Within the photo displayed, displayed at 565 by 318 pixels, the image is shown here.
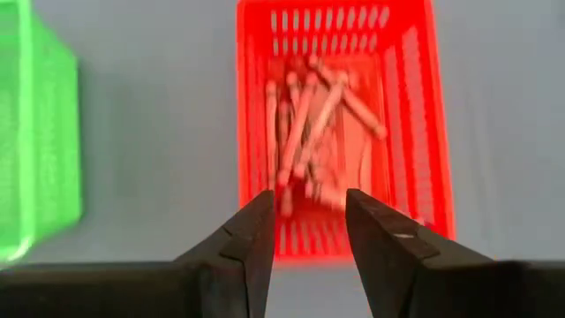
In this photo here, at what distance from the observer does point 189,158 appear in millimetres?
214

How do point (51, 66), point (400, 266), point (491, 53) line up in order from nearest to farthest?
1. point (400, 266)
2. point (51, 66)
3. point (491, 53)

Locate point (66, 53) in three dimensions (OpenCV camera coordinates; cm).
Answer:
(-15.4, -7.5, 20.1)

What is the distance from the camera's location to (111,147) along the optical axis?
0.216 meters

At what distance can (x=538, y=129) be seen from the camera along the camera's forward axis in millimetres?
212

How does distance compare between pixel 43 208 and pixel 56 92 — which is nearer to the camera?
pixel 43 208

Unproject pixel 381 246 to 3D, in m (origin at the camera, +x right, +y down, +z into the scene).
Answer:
(0.025, 0.022, 0.073)

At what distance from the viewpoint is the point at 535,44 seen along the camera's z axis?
0.218 meters

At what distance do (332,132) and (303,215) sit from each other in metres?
0.062

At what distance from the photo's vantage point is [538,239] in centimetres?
20.4

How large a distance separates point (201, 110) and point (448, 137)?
18.6 centimetres

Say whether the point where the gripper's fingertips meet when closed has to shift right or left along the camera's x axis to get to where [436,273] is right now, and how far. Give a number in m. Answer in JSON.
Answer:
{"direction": "right", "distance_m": 0.017}

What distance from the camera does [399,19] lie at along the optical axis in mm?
176

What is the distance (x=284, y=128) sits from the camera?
19.6 centimetres

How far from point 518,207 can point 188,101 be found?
0.842 feet

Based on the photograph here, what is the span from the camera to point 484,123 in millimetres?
213

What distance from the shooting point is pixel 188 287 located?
3.5 centimetres

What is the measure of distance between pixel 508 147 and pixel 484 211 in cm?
5.2

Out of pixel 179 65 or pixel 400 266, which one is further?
pixel 179 65

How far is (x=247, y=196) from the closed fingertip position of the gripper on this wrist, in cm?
5.3

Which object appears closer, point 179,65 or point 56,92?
point 56,92

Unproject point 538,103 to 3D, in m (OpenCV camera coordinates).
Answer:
(0.193, -0.041, 0.214)

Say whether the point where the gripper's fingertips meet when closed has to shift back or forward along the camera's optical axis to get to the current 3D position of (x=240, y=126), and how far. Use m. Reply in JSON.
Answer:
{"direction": "forward", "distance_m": 0.046}

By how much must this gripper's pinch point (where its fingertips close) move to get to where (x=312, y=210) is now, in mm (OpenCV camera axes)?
(10, 17, 89)

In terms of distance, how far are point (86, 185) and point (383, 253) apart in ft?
0.730

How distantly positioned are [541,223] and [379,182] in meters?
0.122

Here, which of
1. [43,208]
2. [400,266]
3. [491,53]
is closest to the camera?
[400,266]
